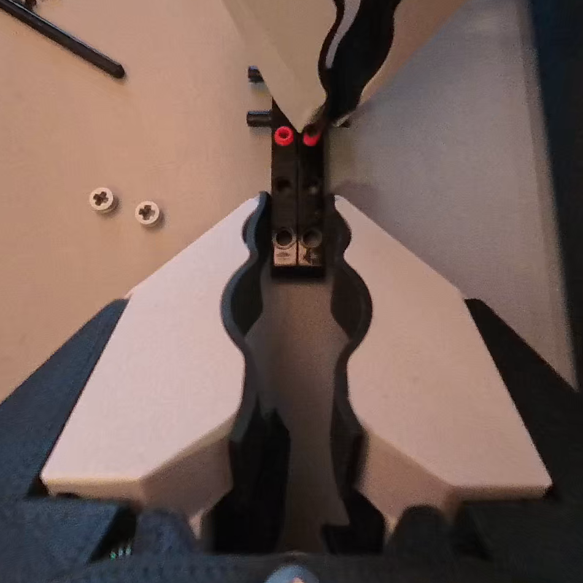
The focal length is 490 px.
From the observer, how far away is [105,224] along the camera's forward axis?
15.5 cm

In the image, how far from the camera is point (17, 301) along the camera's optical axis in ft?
0.50

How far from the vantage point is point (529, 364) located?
81 millimetres

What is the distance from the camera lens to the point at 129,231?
15.4 centimetres

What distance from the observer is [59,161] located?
158 millimetres

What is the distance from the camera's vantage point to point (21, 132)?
0.16 metres

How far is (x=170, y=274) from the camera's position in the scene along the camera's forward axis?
102mm

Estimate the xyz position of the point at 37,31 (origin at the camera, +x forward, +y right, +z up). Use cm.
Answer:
(16.5, -8.8, 9.0)

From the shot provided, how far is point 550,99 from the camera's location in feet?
0.51

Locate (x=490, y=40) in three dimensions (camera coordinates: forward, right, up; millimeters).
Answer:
(163, 69, 87)

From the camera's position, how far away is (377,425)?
0.236ft

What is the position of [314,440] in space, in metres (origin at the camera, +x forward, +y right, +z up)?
(0.144, 0.007, -0.042)
